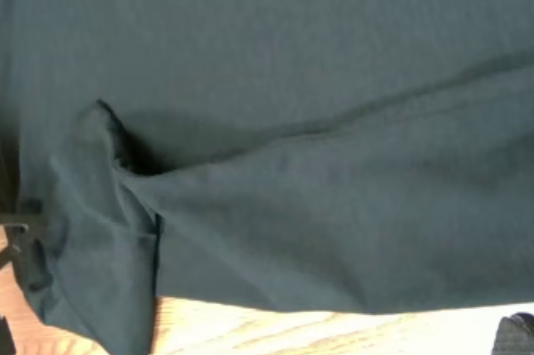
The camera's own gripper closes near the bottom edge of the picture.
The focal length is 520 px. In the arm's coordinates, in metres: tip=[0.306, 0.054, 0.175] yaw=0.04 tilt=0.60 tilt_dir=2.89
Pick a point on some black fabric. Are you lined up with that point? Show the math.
Black fabric: pixel (421, 58)
Going straight down, the gripper lands at: (466, 139)
Gap right in the image: about -0.025 m
Gap up in the image: about 0.037 m
Image right, in the arm's axes = (cos(yaw), sin(yaw)) = (cos(0.04), sin(0.04)) = (0.999, 0.040)
Image up, in the arm's axes = (-sin(yaw), cos(yaw)) = (-0.040, 0.999)
Move = gap right * image right + gap up * image up = -0.025 * (0.999, 0.040) + 0.037 * (-0.040, 0.999) = (-0.026, 0.036) m
New position = tip + move = (0.306, 0.054) + (-0.026, 0.036) = (0.280, 0.090) m
Distance to move = sqrt((-0.026)^2 + 0.036^2) = 0.044 m
Lined up (within 0.02 m)? 0.044 >= 0.02, so no
